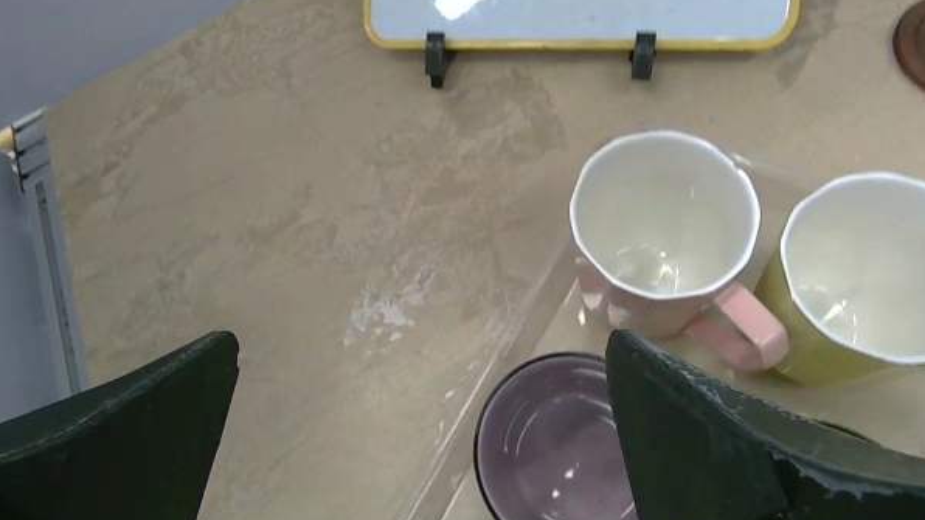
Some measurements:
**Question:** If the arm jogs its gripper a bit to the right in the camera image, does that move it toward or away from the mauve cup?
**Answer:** toward

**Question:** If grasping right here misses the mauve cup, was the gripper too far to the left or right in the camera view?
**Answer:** left

